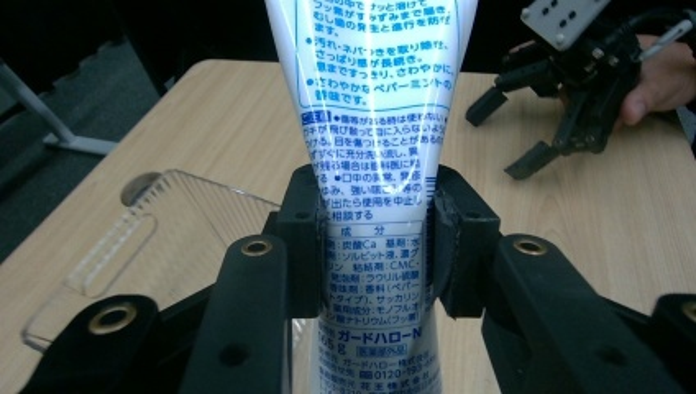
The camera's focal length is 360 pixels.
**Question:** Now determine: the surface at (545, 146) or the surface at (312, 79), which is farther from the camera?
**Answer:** The surface at (545, 146).

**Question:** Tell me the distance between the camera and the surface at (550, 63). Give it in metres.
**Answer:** Approx. 0.304 metres.

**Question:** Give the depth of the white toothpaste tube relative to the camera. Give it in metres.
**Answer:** Approx. 0.087 metres.

